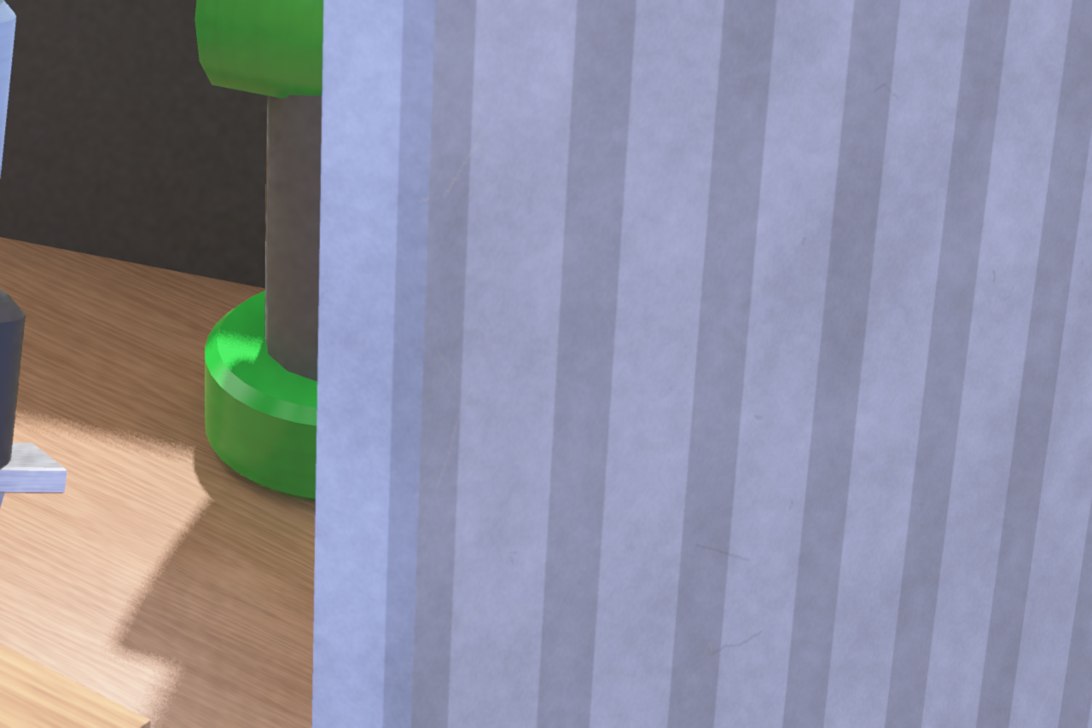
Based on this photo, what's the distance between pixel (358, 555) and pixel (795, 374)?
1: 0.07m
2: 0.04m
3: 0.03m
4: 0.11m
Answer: 4
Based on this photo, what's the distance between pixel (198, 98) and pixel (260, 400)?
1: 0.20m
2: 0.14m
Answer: 2
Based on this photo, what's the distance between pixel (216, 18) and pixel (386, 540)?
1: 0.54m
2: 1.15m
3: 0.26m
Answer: 1
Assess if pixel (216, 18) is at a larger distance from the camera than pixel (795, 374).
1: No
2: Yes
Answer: 2
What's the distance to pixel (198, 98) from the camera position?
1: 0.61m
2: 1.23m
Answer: 2
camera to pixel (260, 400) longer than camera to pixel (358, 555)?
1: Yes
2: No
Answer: 1
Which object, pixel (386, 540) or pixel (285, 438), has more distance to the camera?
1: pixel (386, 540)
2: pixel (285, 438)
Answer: 2
